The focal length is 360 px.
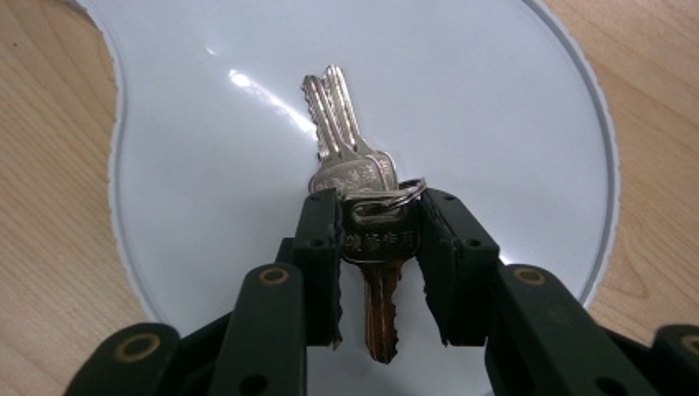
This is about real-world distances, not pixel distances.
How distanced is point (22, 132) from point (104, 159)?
0.03m

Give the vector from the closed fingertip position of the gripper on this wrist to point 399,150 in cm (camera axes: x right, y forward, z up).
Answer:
(0.9, 1.0, 2.2)

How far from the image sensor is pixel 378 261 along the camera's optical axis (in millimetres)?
96

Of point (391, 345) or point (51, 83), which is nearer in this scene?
point (391, 345)

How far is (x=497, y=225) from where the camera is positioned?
121 mm

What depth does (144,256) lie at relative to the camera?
0.12 metres

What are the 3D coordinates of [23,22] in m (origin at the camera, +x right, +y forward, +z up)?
(-0.123, 0.135, 0.066)

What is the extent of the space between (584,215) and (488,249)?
0.230ft

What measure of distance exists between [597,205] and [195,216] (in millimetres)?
135

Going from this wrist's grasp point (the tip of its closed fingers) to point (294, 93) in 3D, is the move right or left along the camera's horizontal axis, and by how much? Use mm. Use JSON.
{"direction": "left", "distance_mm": 28}

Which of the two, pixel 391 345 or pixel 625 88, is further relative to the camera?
pixel 625 88

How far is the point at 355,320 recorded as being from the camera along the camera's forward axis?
97 millimetres

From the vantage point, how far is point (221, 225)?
11.9 centimetres

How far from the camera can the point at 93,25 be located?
13.5 cm

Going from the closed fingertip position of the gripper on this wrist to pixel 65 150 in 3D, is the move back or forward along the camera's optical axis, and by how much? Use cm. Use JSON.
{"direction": "forward", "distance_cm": 1.9}

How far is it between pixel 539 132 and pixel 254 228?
102mm

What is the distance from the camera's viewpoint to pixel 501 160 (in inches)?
4.82

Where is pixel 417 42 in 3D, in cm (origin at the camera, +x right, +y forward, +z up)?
(2.4, 12.6, 5.5)

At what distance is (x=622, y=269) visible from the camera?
0.13 m

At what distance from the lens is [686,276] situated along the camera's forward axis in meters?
0.13

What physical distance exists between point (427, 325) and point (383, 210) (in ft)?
0.15

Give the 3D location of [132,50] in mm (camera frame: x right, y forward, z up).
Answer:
(-74, 123, 51)

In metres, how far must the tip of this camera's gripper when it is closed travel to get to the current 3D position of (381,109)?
0.04

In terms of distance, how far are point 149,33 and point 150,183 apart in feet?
0.17
